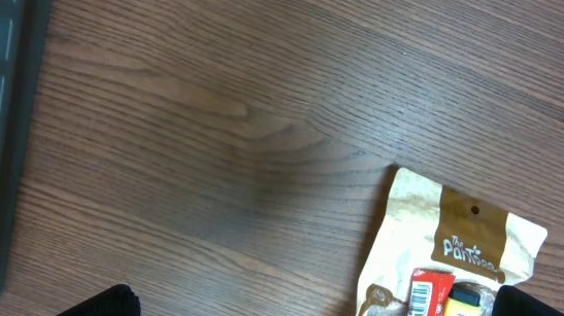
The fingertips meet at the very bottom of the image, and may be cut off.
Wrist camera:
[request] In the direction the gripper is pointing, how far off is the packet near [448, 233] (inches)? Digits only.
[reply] 5.9
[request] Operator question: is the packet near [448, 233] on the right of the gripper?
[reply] Yes
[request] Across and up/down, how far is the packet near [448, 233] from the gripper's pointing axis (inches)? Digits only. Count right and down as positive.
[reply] [4.3, 3.0]
